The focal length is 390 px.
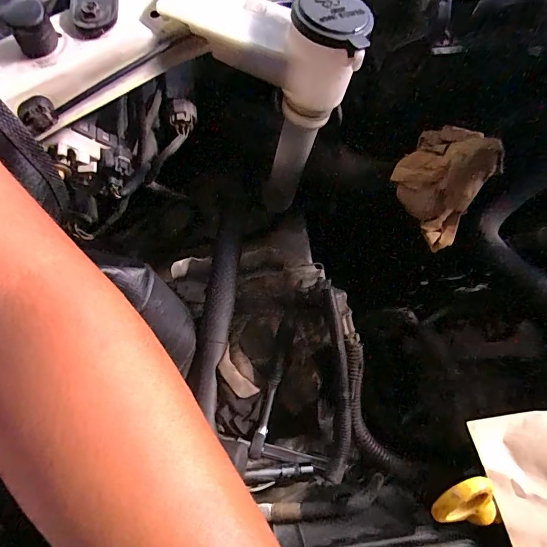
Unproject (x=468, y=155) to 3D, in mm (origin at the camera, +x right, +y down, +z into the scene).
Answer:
(157, -95, 314)

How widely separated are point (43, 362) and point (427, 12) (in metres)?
0.336

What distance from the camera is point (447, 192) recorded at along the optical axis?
1.075ft

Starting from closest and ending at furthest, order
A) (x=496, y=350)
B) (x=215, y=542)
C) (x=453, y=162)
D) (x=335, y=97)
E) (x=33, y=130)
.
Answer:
(x=215, y=542) < (x=33, y=130) < (x=335, y=97) < (x=453, y=162) < (x=496, y=350)

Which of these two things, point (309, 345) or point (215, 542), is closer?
point (215, 542)

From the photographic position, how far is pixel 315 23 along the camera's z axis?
0.238 meters

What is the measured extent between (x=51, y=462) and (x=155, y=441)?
39 mm

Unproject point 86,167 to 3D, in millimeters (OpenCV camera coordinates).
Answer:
(-137, -78, 288)

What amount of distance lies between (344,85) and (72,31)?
0.177 metres

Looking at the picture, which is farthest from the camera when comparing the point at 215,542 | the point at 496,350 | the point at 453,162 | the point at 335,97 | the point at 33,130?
the point at 496,350

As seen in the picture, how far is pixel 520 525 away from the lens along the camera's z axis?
0.682ft

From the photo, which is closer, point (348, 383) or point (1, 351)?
point (1, 351)

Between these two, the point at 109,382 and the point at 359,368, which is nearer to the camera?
the point at 109,382

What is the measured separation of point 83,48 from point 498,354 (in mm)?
408

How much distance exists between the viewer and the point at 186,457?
0.528 ft

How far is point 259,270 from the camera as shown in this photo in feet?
1.401

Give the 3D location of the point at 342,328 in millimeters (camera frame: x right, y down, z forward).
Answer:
(60, 47, 339)

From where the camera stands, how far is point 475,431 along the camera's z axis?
0.790ft

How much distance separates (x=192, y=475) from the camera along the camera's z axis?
0.521ft

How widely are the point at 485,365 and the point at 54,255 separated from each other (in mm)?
371

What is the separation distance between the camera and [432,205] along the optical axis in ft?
1.108

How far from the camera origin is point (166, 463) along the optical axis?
0.506ft

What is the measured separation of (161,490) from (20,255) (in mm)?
109
